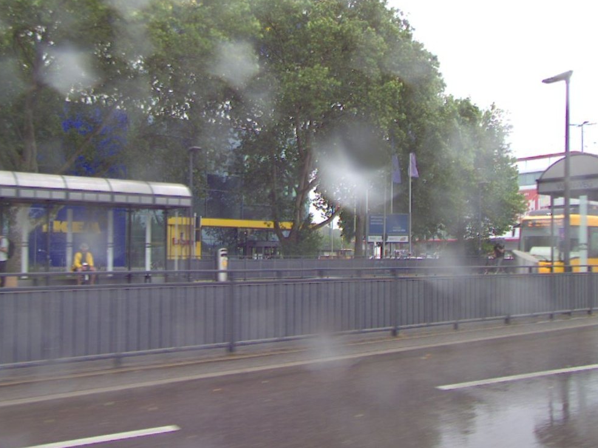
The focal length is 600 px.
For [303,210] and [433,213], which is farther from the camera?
[433,213]

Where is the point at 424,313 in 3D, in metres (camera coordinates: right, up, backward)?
(1.85, -1.30, -9.22)

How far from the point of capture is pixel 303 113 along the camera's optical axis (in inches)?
1338

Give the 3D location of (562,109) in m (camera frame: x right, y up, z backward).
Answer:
(5.07, 2.14, -12.40)

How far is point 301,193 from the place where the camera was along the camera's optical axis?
40.1m

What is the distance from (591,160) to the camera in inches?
546

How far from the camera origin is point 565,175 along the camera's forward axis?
1428cm

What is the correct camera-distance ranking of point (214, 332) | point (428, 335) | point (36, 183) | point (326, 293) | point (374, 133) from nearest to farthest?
point (214, 332), point (326, 293), point (428, 335), point (36, 183), point (374, 133)

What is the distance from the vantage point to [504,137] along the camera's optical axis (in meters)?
61.5

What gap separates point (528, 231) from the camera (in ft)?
92.4

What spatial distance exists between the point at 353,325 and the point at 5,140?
25343 mm

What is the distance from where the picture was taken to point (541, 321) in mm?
10361

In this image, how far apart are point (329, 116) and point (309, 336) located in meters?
31.2

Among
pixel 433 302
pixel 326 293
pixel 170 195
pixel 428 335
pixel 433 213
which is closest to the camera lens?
pixel 326 293

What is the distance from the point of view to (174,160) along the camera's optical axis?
110 ft

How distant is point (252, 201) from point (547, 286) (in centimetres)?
3220

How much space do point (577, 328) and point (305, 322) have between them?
18.4ft

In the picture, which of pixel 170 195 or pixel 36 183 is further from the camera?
pixel 170 195

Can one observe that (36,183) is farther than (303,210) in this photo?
No

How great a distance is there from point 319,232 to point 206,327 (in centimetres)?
3430

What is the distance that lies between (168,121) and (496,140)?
35930mm

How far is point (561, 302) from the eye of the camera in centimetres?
1176

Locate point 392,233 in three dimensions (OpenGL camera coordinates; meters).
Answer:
(7.04, -0.73, -47.10)
